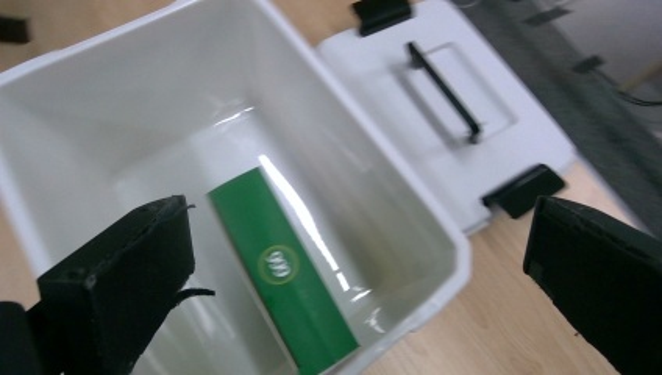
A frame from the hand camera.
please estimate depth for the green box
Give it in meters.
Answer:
0.146 m
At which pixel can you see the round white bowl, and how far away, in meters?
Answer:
round white bowl not visible
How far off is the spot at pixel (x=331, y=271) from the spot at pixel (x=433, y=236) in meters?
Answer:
0.120 m
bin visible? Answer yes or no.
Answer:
yes
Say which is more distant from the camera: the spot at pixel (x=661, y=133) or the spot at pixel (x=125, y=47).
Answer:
the spot at pixel (x=661, y=133)
